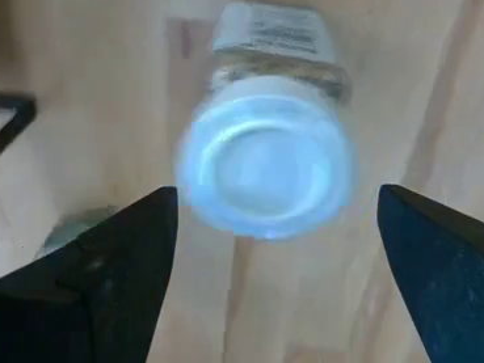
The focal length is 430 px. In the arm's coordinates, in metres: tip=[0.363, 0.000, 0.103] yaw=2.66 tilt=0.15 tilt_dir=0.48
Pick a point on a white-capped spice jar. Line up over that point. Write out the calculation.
White-capped spice jar: pixel (265, 169)
Going straight down, the gripper lands at: (275, 203)
Offset right in the image ~ -0.002 m
Offset up in the image ~ 0.009 m
Image right, in the arm's axes = (cos(yaw), sin(yaw)) = (cos(2.66), sin(2.66)) = (-0.886, 0.463)
Image up, in the arm's axes = (-sin(yaw), cos(yaw)) = (-0.463, -0.886)
Move = offset right * image right + offset up * image up = -0.002 * (-0.886, 0.463) + 0.009 * (-0.463, -0.886) = (-0.002, -0.009) m
Goal = tip + move = (0.363, 0.000) + (-0.002, -0.009) = (0.361, -0.009) m
Length of the move = sqrt((-0.002)**2 + (-0.009)**2) = 0.009 m
Lined up to begin with (within 0.02 m)? 0.009 < 0.02, so yes
